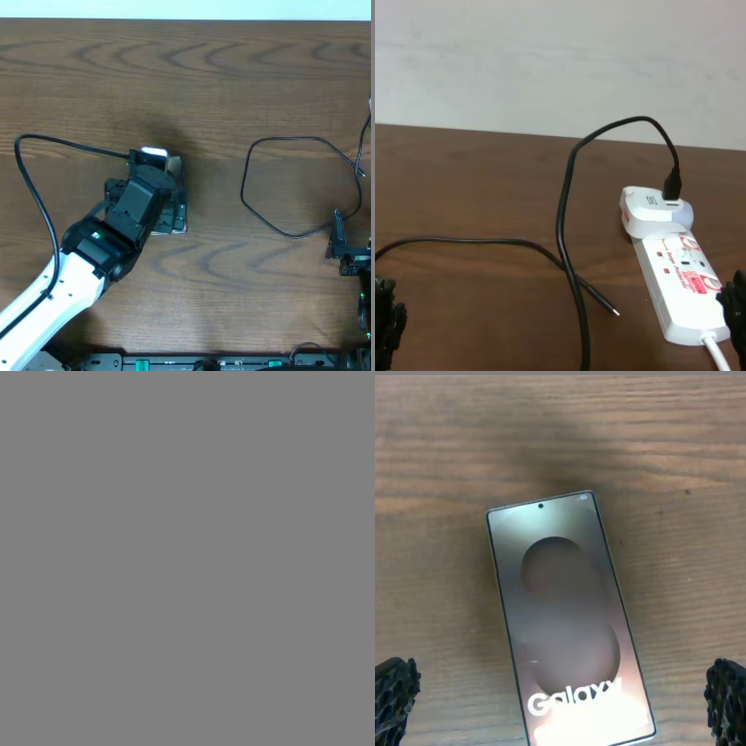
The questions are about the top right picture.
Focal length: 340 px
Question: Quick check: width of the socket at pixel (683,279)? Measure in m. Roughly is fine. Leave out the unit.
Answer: 0.06

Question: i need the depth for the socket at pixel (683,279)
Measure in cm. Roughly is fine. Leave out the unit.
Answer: 29

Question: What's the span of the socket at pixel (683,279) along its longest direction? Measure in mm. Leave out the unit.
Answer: 101

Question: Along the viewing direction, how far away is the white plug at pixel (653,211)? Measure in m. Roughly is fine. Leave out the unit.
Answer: 0.33

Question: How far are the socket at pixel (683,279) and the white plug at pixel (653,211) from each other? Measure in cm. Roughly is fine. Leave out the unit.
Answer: 7

